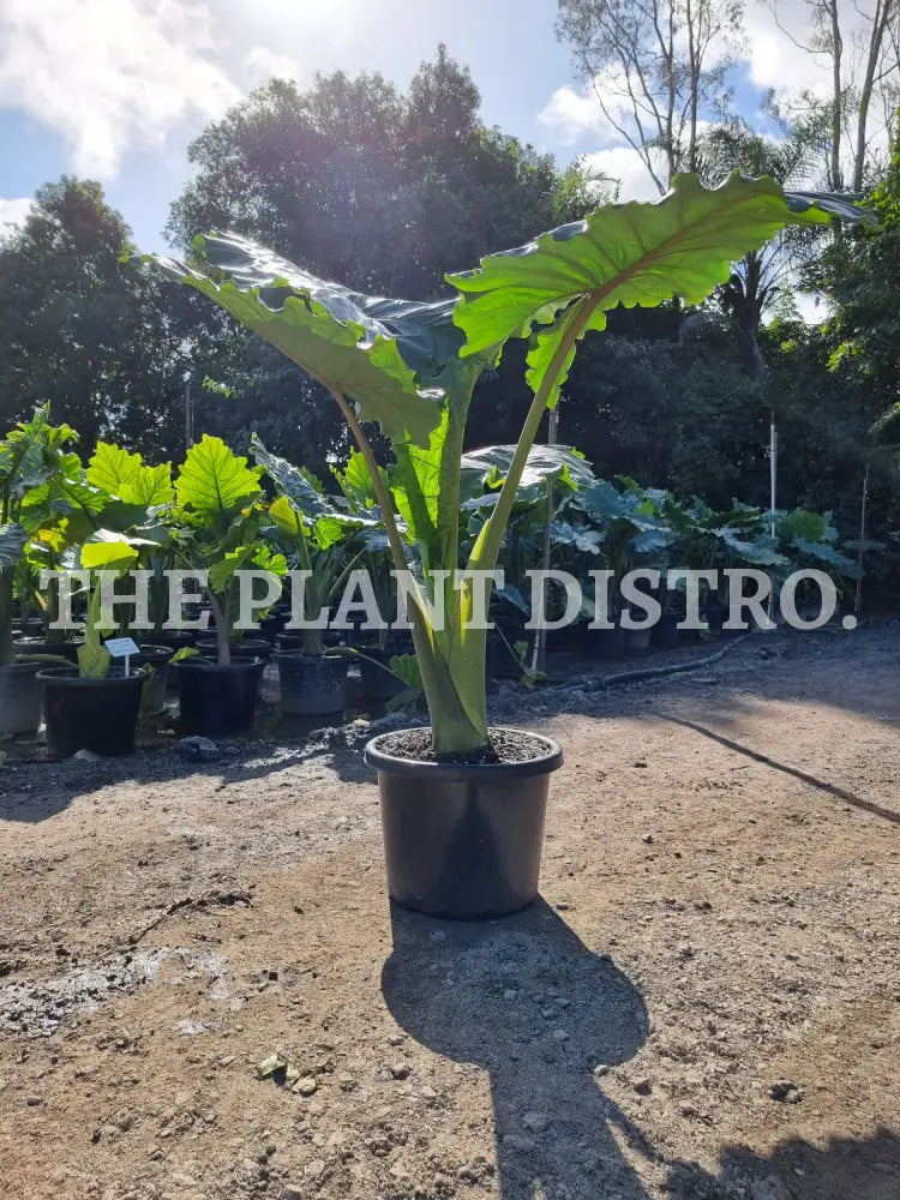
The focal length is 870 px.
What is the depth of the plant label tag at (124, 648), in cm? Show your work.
Edges: (107, 649), (137, 645)
Actual size ~ 13.5 cm
Apparent size = sqrt((137 - 107)**2 + (649 - 645)**2) = 30 px
Depth = focal length * actual size / apparent size = 870 * 13.5 / 30 = 391.5 cm
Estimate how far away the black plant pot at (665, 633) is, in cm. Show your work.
Edges: (665, 613), (665, 650)
Actual size ~ 35.4 cm
Apparent size = 650 - 613 = 37 px
Depth = focal length * actual size / apparent size = 870 * 35.4 / 37 = 832.4 cm
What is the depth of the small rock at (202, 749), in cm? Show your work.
Edges: (176, 748), (222, 752)
Actual size ~ 21.0 cm
Apparent size = sqrt((222 - 176)**2 + (752 - 748)**2) = 46 px
Depth = focal length * actual size / apparent size = 870 * 21.0 / 46 = 397.2 cm
